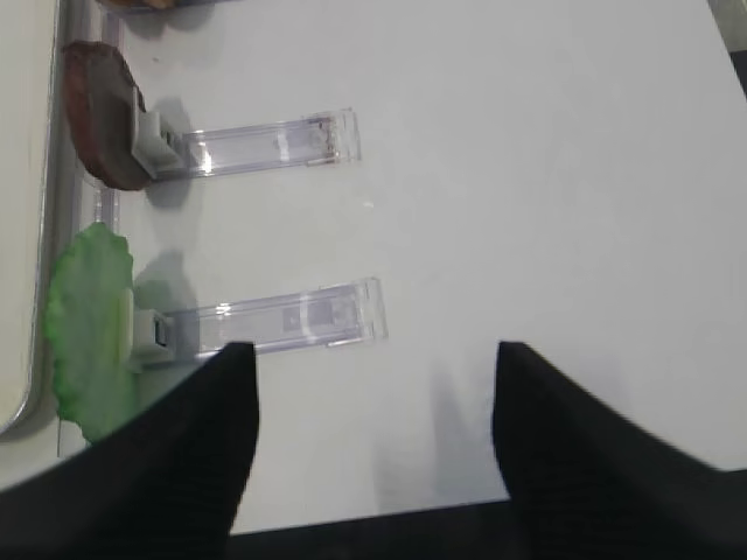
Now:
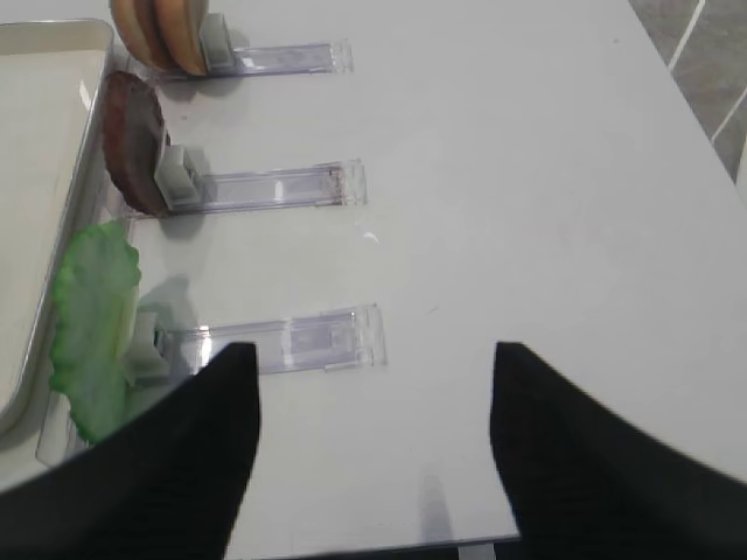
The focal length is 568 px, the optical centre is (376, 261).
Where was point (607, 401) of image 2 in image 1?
[604, 367]
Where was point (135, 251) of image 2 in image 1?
[123, 239]
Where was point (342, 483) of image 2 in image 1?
[350, 458]
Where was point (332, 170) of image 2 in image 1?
[321, 122]
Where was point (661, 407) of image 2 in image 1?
[656, 371]
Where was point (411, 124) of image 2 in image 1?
[405, 56]
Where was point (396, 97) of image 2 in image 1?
[387, 21]
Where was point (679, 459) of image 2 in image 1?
on the gripper
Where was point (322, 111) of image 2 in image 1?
[306, 44]
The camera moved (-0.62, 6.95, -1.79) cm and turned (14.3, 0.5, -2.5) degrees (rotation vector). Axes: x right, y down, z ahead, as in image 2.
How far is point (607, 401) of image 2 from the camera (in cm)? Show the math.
In image 1: (604, 367)
Lens distortion: small
Without the rotation = (604, 367) rotated by (-14.3, -0.5, 2.5) degrees = (609, 535)
Parallax in y = 535 − 401 = 134 px
Pixels from centre = 535 − 261 = 274 px
Depth = (focal length × move down − pixels from centre × move ahead) / parallax = (568 × 6.95 − 274 × (-1.79)) / 134 = (3947.6 − (-490.46)) / 134 = 4438.06 / 134 = 33.1 cm
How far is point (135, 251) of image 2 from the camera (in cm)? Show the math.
In image 1: (123, 239)
Lens distortion: small
Without the rotation = (123, 239) rotated by (-14.3, -0.5, 2.5) degrees = (110, 371)
Parallax in y = 371 − 251 = 120 px
Pixels from centre = 371 − 261 = 110 px
Depth = (focal length × move down − pixels from centre × move ahead) / parallax = (568 × 6.95 − 110 × (-1.79)) / 120 = (3947.6 − (-196.9)) / 120 = 4144.5 / 120 = 34.5 cm
